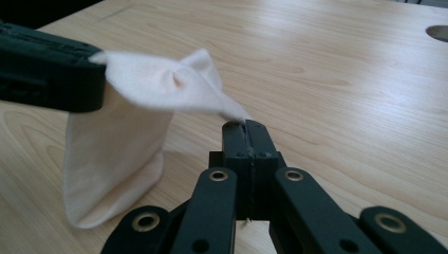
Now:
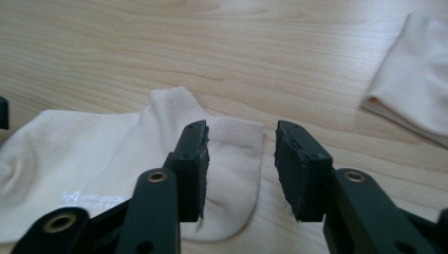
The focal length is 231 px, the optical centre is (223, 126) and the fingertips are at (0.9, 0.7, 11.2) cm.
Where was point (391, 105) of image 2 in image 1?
out of view
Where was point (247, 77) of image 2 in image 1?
[340, 146]
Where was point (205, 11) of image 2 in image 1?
[291, 72]
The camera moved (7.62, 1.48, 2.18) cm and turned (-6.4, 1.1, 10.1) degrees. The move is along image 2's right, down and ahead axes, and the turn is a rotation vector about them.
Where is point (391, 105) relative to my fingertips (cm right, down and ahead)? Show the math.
Same point in image 1: out of view, so can't triangulate
Depth ≈ 13.0 cm
Right of the camera = (x − centre x) × depth / focal length = (391 − 223) × 13.0 / 231 = 9.5 cm
Down from the camera = (y − centre y) × depth / focal length = (105 − 126) × 13.0 / 231 = -1.2 cm
From the fingertips = (right, down, depth) − fingertips = (9.5, -1.2, 13.0) − (0.9, 0.7, 11.2) = (8.6, -1.9, 1.8) cm
Between the fingers? no
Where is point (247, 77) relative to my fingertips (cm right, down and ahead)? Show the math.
Same point in image 1: (340, 146)
Lens distortion: small
With the camera's turn undone = (340, 146) rotated by (6.4, -1.1, -10.1) degrees = (334, 100)
Parallax in x = 334 − 247 = 87 px
Pixels from centre = 334 − 223 = 111 px
Depth = (focal length × move right − pixels from centre × move ahead) / parallax = (231 × 7.62 − 111 × 2.18) / 87 = (1760.22 − 241.98) / 87 = 1518.24 / 87 = 17.5 cm
Right of the camera = (x − centre x) × depth / focal length = (247 − 223) × 17.5 / 231 = 1.8 cm
Down from the camera = (y − centre y) × depth / focal length = (77 − 126) × 17.5 / 231 = -3.7 cm
From the fingertips = (right, down, depth) − fingertips = (1.8, -3.7, 17.5) − (0.9, 0.7, 11.2) = (0.9, -4.4, 6.3) cm
Between the fingers? no
